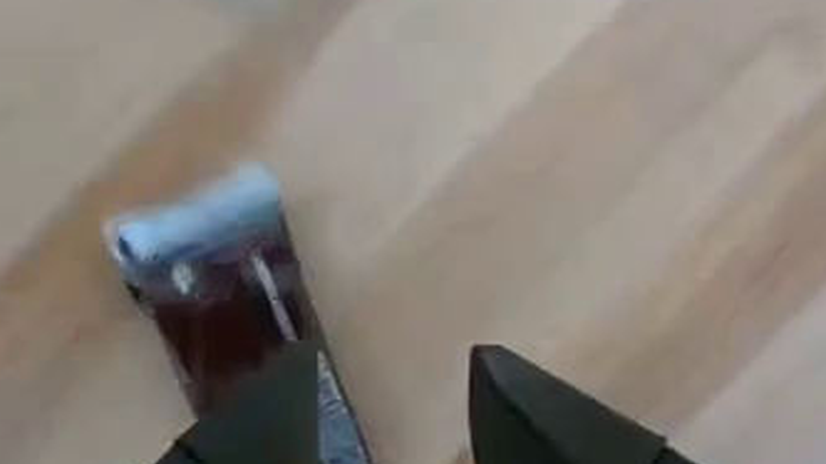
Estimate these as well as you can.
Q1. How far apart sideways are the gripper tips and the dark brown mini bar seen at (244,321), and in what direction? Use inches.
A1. left 1.0 inches

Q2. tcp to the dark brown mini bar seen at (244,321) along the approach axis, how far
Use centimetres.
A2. 3.4 centimetres

